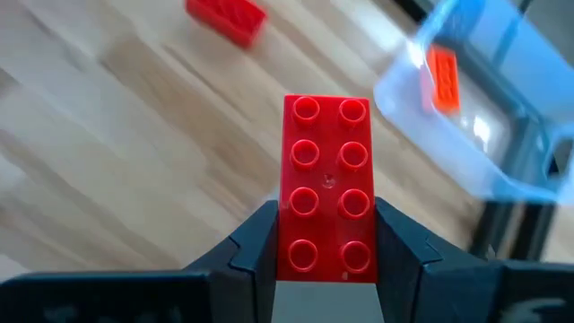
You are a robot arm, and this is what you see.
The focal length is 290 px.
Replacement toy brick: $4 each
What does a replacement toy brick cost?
A replacement toy brick costs $4.
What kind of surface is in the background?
A light wooden surface
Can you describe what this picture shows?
A dark gripper is holding a red studded toy brick above a wooden surface, with another red brick and a translucent bluish container with an orange brick blurred in the background.
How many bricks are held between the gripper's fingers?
One brick
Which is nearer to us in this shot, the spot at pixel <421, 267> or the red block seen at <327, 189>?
spot at pixel <421, 267>
